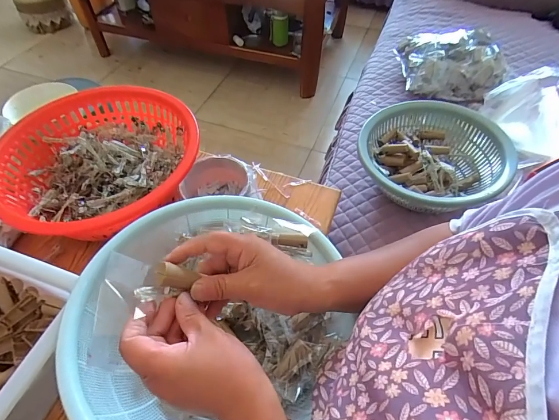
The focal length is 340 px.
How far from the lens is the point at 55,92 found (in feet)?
2.35

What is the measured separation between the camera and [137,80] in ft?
5.29

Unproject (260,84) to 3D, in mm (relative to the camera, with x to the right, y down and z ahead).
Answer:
(-97, -639, 1738)

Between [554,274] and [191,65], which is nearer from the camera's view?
[554,274]

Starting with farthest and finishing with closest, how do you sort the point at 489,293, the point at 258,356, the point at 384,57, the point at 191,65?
the point at 191,65, the point at 384,57, the point at 258,356, the point at 489,293

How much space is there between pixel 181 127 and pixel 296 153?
92.3 centimetres

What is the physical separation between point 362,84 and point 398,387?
3.287ft

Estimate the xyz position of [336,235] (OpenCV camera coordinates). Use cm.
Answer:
(11.8, 5.2, 70.0)

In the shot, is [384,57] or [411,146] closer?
[411,146]

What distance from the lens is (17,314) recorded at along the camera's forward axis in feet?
1.42

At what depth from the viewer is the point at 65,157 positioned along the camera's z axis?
0.60m

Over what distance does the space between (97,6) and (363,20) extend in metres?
1.52

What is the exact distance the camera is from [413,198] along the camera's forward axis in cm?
61.3

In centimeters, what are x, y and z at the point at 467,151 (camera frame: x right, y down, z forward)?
(40.0, -12.6, 72.8)

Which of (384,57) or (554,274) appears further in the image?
(384,57)

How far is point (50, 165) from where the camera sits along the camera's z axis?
2.048 feet

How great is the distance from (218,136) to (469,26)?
1.03 m

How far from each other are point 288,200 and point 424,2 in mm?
1107

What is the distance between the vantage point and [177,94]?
1.73 meters

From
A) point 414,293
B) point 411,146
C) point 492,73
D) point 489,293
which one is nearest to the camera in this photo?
point 489,293

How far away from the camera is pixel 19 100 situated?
27.54 inches

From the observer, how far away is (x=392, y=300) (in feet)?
0.91

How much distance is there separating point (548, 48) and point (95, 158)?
1.29 m
